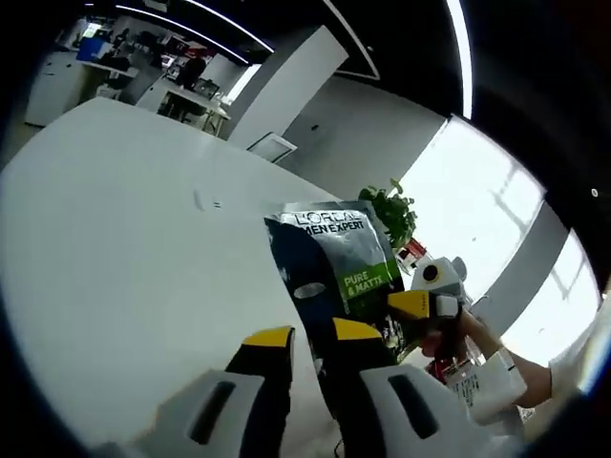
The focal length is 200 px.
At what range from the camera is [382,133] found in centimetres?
246.8

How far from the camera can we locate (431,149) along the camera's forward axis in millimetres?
2117

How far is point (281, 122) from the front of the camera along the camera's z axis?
255.6 cm

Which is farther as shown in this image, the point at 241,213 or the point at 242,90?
the point at 242,90

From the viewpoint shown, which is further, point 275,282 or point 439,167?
point 439,167

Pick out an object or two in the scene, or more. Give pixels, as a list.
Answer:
- white counter [124,248]

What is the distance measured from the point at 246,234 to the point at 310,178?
2747 millimetres

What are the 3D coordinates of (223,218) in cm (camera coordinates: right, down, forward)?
(-15.7, -1.9, 34.5)

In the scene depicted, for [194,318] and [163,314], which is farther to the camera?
[194,318]

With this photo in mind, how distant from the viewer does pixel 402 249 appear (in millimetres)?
1301

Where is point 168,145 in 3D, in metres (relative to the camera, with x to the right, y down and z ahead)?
(-0.377, -0.222, 0.407)

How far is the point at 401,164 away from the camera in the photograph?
2315mm

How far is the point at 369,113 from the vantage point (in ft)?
8.457

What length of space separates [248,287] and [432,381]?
0.801ft

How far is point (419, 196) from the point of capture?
219.3 cm

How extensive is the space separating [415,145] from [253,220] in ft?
8.503

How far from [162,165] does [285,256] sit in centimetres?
38.4

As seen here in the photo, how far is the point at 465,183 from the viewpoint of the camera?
6.078ft
